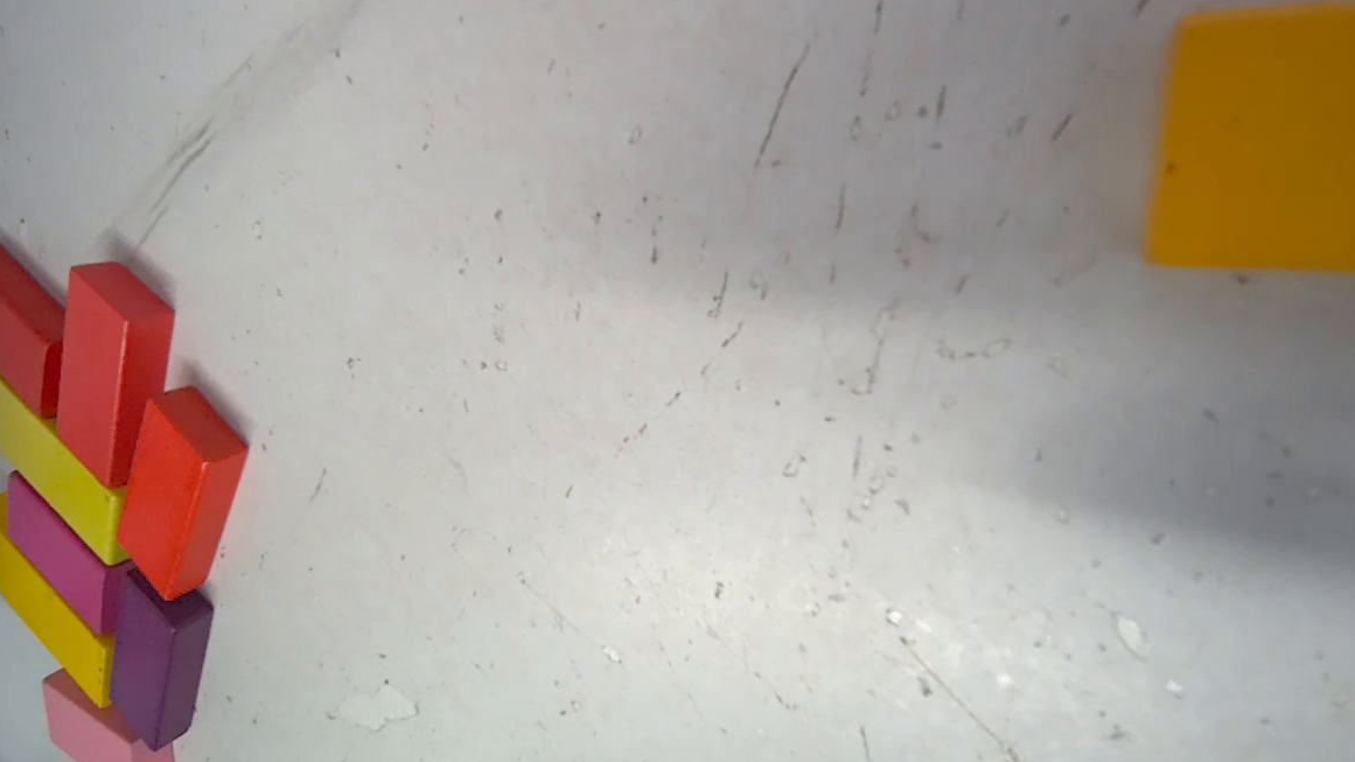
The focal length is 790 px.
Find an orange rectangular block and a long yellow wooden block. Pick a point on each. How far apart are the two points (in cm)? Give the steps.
Orange rectangular block: pixel (188, 448), depth ≈ 22.5 cm
Long yellow wooden block: pixel (88, 652), depth ≈ 28.5 cm
Offset in the image plane ≈ 10.0 cm
Depth offset = 28.5 - 22.5 = 6.0 cm
Distance = sqrt(offset in the image plane^2 + depth offset^2) = sqrt(10.0^2 + 6.0^2) = 11.7 cm
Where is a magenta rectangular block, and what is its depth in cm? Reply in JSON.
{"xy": [88, 584], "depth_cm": 27.2}
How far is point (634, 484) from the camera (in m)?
0.169
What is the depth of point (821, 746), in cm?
16.0
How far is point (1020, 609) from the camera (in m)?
0.135
